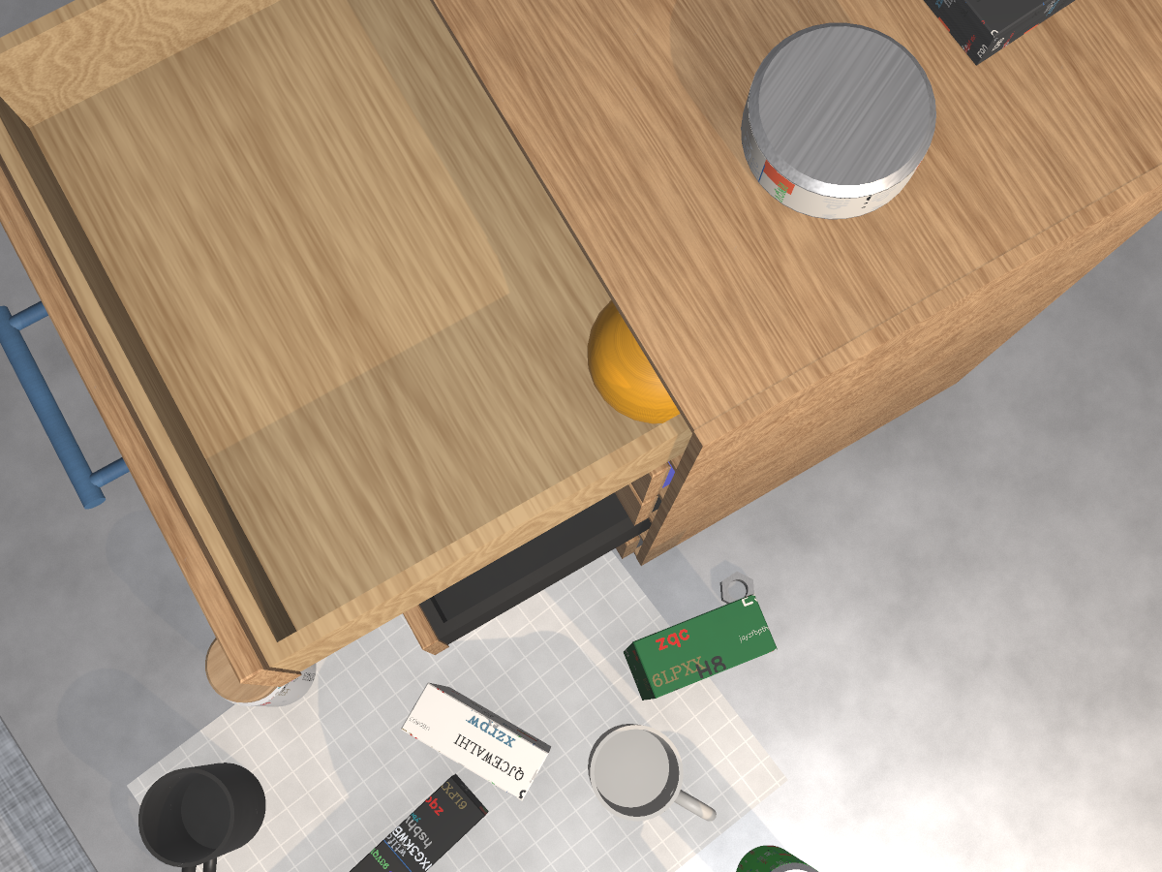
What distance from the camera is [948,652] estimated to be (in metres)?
1.090

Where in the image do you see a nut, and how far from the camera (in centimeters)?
(736, 577), 108.6 centimeters

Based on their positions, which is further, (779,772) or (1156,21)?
(779,772)

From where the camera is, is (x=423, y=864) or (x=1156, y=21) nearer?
(x=1156, y=21)

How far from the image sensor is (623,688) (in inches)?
42.53

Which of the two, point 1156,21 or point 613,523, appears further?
point 613,523

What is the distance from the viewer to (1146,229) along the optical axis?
1165mm

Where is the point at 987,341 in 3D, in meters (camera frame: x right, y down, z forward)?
(0.278, -0.065, 0.915)

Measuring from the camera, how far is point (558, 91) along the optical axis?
637 mm

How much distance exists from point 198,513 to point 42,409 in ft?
0.340

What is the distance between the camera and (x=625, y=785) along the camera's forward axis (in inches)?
41.78

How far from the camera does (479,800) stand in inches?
41.79

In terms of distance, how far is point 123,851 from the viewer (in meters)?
1.052

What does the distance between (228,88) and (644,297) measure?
287 mm

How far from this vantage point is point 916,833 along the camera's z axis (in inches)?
41.76

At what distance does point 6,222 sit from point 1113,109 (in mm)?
529

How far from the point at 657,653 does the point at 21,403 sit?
0.587 metres

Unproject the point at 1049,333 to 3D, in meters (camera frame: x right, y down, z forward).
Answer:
(0.401, -0.088, 1.145)
